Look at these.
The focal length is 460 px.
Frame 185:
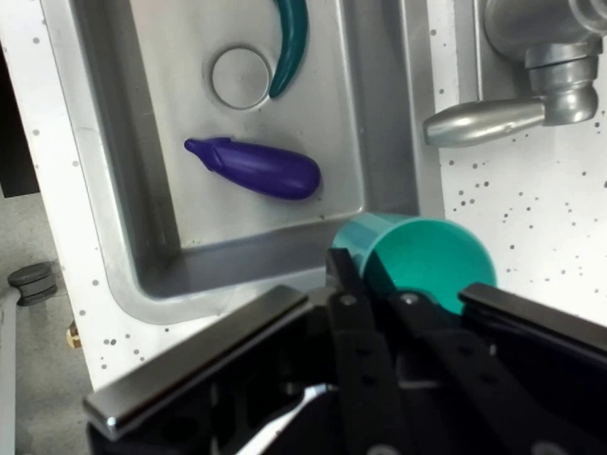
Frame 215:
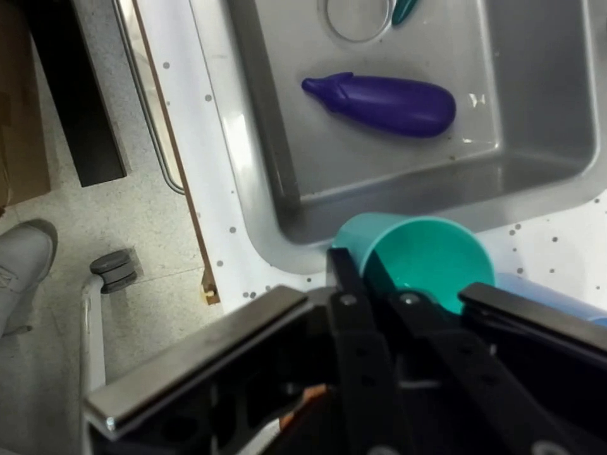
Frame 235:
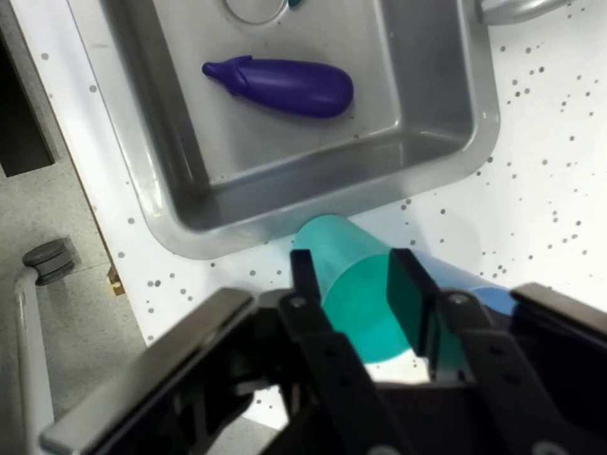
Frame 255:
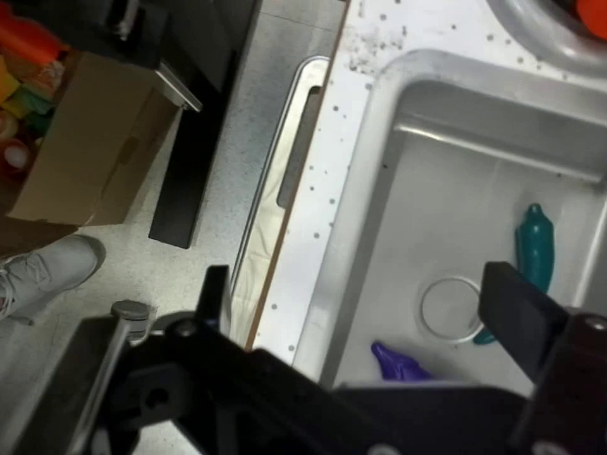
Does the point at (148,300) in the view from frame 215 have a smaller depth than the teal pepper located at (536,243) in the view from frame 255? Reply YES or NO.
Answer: NO
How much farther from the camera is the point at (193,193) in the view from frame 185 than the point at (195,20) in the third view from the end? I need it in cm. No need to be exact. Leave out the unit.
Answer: 10
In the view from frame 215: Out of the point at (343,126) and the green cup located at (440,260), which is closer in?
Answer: green cup located at (440,260)
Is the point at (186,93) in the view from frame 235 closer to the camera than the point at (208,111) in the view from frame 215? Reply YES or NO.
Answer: NO
